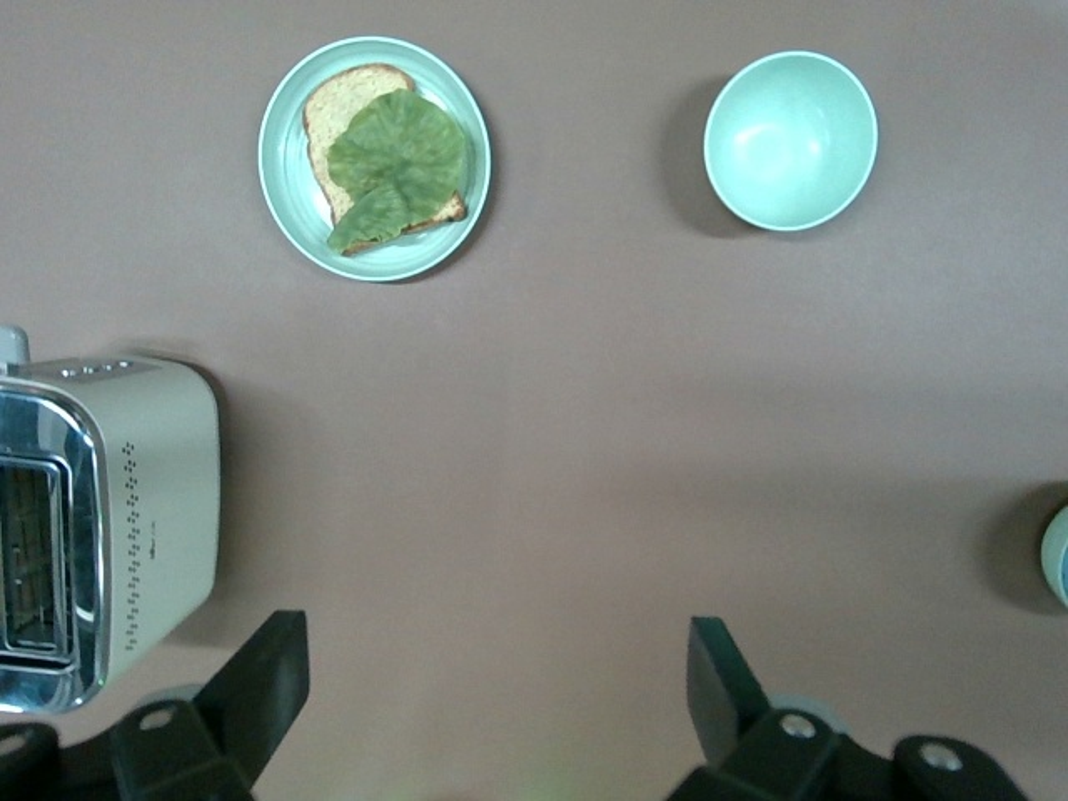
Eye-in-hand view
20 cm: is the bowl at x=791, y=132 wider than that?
No.
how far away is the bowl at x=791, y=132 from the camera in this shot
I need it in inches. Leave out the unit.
21.5
